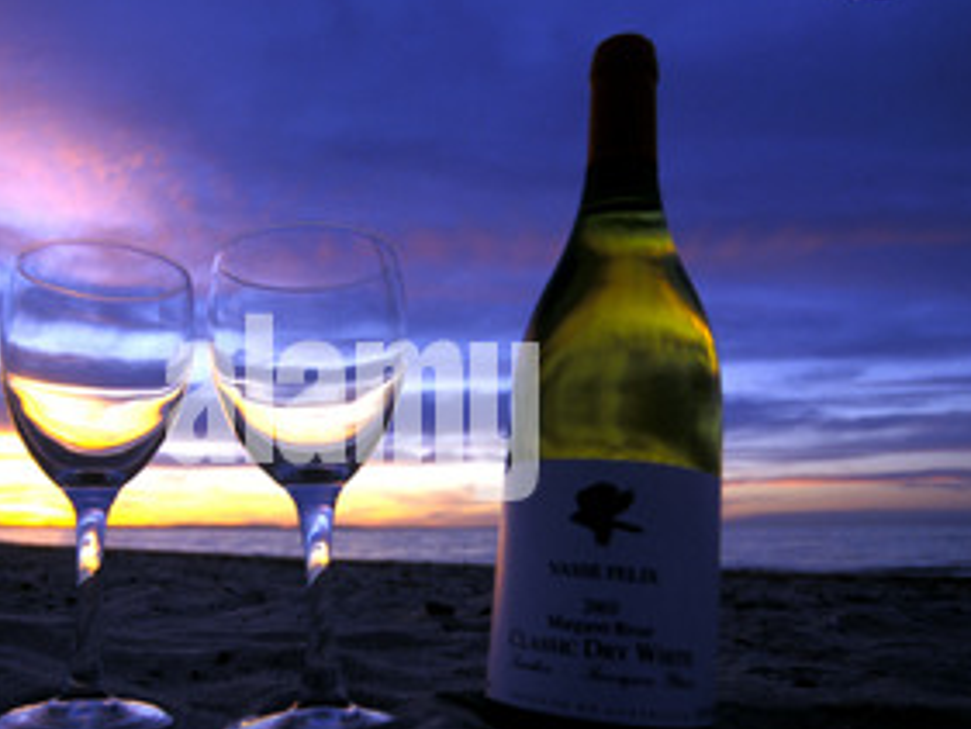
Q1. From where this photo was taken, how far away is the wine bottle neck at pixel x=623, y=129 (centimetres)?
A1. About 43.8 centimetres from the camera.

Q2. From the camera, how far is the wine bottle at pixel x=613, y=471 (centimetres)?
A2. That's 36.7 centimetres.

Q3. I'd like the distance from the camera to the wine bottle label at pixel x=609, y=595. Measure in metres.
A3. Close to 0.355 metres.

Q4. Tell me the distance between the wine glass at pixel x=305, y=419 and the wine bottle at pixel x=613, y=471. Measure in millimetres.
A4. Roughly 119 millimetres.

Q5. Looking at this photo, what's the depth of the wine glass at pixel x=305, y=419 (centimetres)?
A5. It's roughly 38.8 centimetres from the lens.

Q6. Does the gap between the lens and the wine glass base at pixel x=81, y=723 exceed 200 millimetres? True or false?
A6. True.

